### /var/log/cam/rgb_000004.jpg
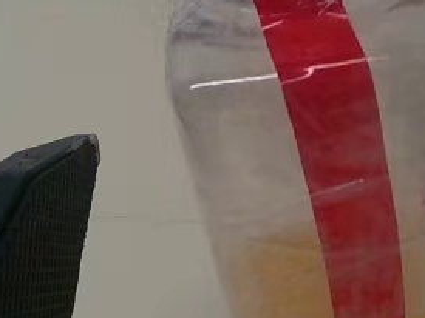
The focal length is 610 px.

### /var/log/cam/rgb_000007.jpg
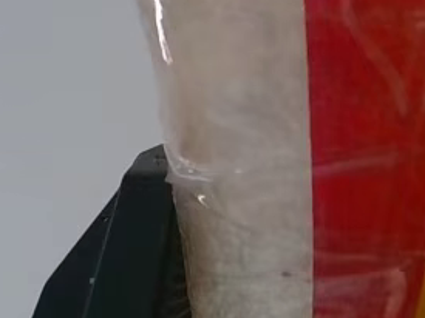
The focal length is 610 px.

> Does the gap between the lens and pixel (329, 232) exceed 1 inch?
Yes.
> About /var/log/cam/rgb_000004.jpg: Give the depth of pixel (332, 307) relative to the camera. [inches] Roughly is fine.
4 inches.
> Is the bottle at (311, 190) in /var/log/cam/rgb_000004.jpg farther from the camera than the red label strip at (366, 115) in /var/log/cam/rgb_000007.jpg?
Yes.
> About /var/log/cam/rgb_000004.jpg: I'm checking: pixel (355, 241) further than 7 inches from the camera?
No.
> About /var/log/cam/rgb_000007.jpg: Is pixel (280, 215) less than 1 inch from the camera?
No.
